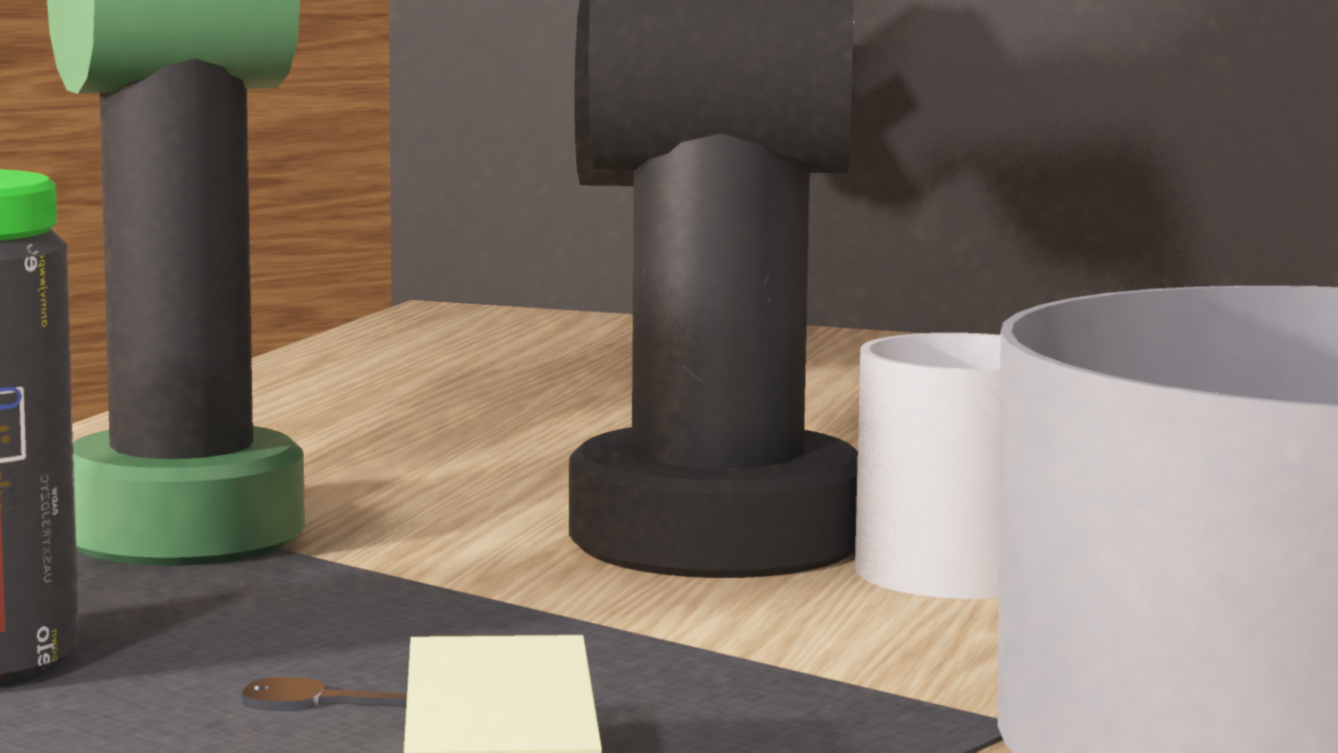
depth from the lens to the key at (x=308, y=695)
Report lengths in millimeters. 799 mm.
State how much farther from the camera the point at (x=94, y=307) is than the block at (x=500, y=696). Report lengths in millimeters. 3807 mm.
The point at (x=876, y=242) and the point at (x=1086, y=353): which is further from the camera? The point at (x=876, y=242).
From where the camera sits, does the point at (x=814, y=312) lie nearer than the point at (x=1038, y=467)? No.
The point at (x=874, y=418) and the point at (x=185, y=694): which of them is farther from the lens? The point at (x=874, y=418).
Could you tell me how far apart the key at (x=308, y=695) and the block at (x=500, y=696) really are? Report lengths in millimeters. 110 mm.
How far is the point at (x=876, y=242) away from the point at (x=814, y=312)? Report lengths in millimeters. 52 mm.
